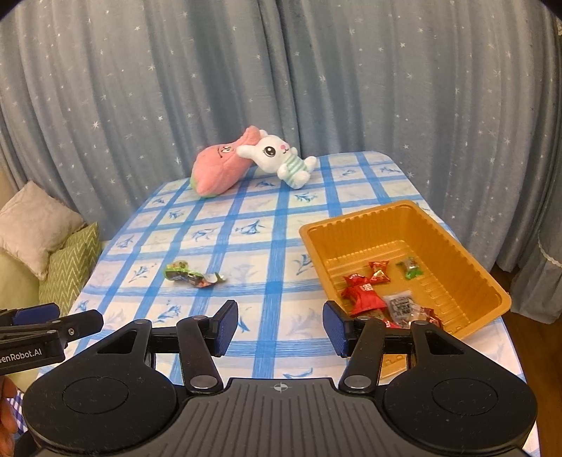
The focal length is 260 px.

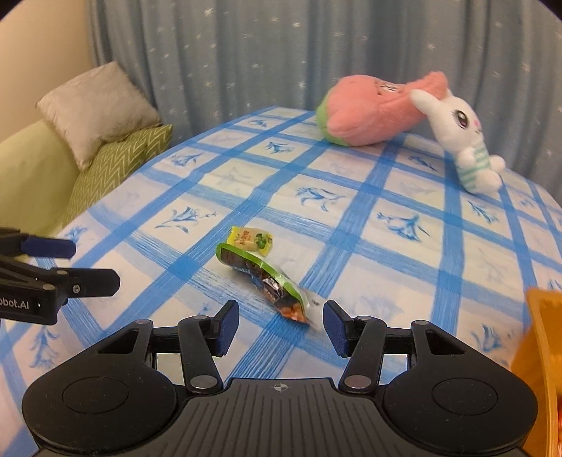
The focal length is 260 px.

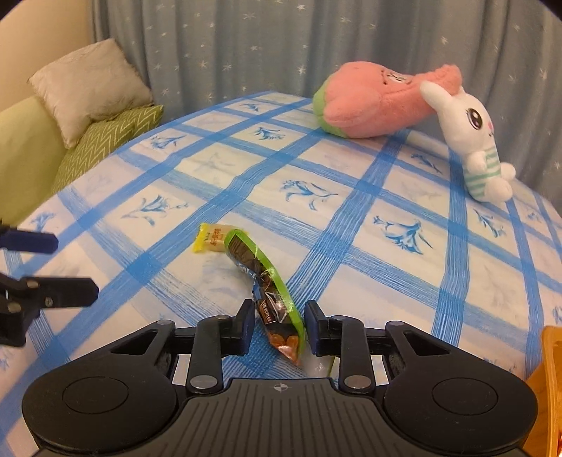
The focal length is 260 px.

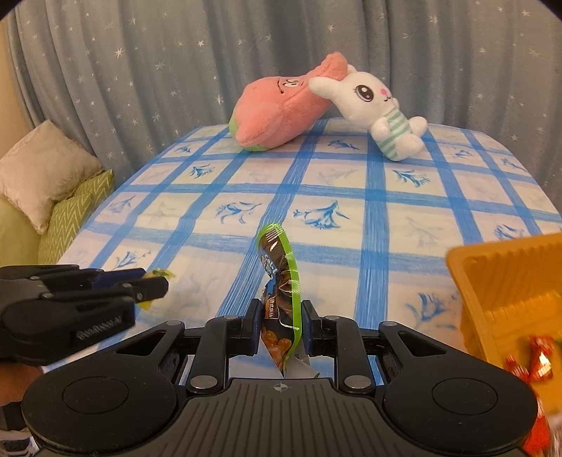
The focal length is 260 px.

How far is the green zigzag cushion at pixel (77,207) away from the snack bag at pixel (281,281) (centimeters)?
Around 85.8 cm.

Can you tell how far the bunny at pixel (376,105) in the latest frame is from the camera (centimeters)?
That's 32.6 cm.

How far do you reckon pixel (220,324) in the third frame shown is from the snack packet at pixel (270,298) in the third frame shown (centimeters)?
They're about 4.9 cm apart.

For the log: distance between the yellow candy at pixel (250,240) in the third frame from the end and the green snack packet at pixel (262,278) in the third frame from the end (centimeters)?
Straight line: 6.3 cm.

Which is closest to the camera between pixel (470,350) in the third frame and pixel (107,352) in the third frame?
Pixel (107,352) in the third frame is closest.

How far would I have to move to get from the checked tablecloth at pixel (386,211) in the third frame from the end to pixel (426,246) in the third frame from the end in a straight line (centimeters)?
Around 6.7 cm, point to point.

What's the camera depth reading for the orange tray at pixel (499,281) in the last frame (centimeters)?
16.2 cm, roughly.

